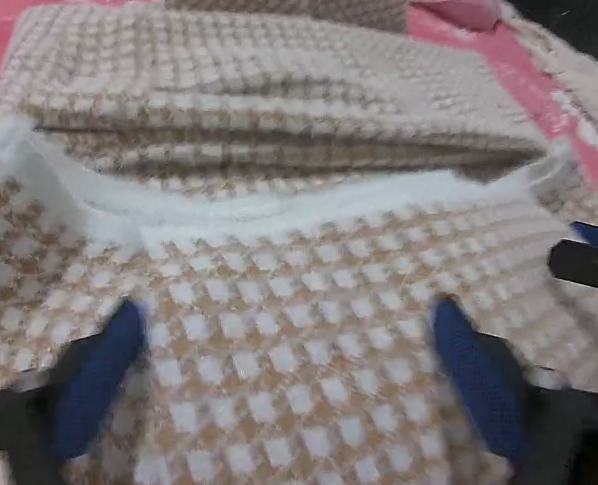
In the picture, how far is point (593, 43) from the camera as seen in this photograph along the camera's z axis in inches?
26.54

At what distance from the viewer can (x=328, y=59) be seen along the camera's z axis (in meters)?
0.235

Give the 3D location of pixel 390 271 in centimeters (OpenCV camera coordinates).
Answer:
(3.6, 1.2, 15.2)

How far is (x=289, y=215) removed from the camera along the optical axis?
0.532 ft

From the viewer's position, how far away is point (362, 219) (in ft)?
0.538

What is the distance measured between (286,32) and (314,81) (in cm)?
6.8

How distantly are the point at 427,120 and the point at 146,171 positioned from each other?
0.158 m

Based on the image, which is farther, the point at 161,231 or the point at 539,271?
the point at 539,271

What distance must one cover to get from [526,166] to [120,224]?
0.843 ft

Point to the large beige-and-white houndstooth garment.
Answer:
[260, 91]

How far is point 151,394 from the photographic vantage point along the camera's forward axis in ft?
0.360

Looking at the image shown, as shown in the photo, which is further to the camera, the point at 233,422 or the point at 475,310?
the point at 475,310

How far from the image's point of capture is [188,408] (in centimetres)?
11.0

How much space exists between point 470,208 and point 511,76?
0.454 metres

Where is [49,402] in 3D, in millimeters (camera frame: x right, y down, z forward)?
(-56, 38, 71)

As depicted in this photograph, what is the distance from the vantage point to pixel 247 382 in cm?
11.9

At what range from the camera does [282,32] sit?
25.1 cm

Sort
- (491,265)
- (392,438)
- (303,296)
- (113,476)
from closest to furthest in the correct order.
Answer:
(113,476) → (392,438) → (303,296) → (491,265)
